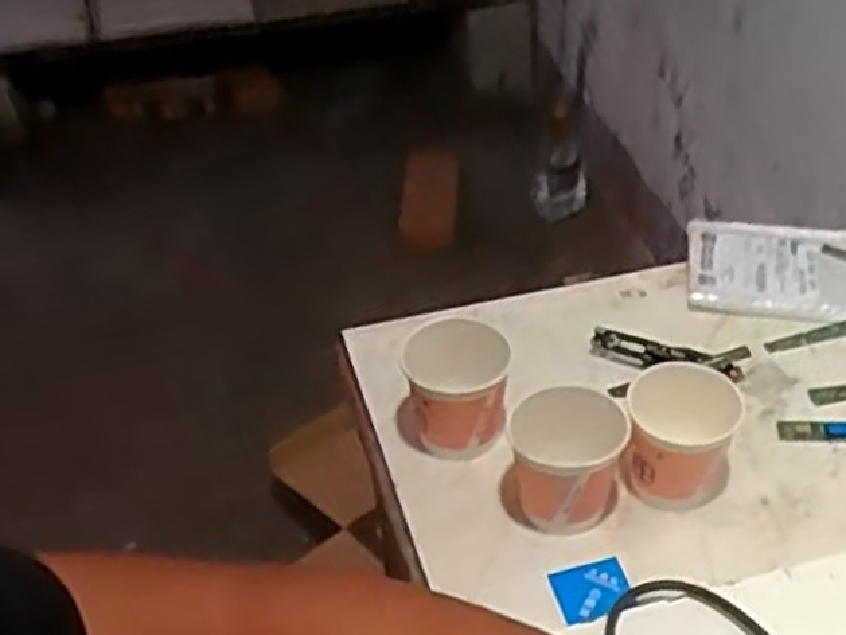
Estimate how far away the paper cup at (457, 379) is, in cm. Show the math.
Endpoints: (457, 317), (457, 459)
Physical size ~ 9.2 cm
Apparent size = 459 - 317 = 142 px
Focal length ~ 1040 px
Distance from the camera = focal length * physical size / apparent size = 1040 * 9.2 / 142 = 67.4 cm
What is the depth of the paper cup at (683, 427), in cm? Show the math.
Endpoints: (682, 362), (682, 510)
Physical size ~ 9.2 cm
Apparent size = 510 - 362 = 148 px
Distance from the camera = focal length * physical size / apparent size = 1040 * 9.2 / 148 = 64.6 cm
